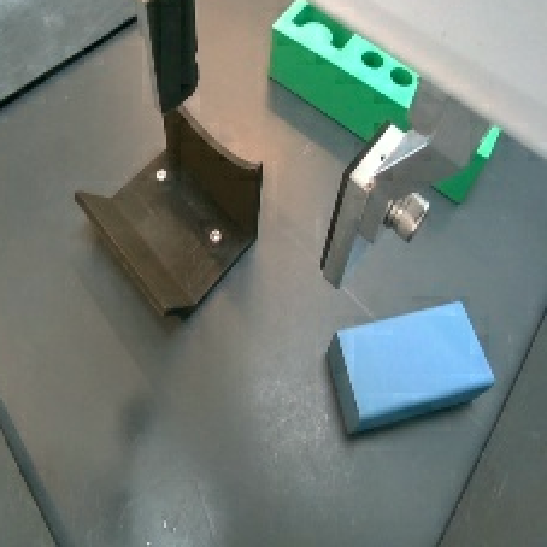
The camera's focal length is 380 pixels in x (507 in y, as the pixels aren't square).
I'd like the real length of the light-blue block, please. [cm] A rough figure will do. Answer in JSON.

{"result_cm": 10}

